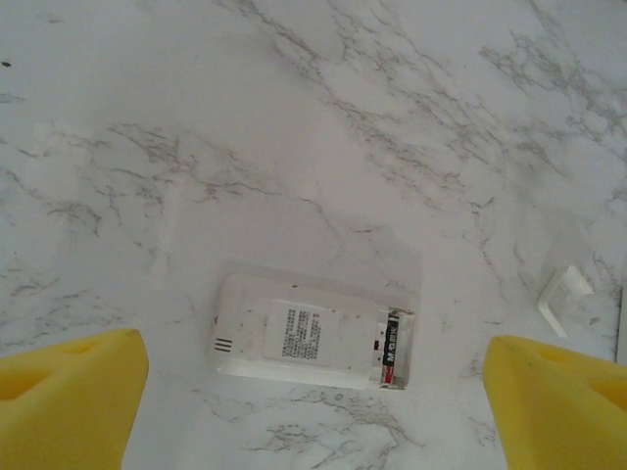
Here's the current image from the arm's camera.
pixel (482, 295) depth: 29.3 centimeters
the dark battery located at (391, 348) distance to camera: 23.8 centimeters
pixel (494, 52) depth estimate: 35.0 centimeters
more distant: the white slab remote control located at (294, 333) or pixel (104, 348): the white slab remote control located at (294, 333)
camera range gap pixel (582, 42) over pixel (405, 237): 13.5 centimeters
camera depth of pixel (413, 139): 29.4 centimeters
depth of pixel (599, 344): 33.4 centimeters
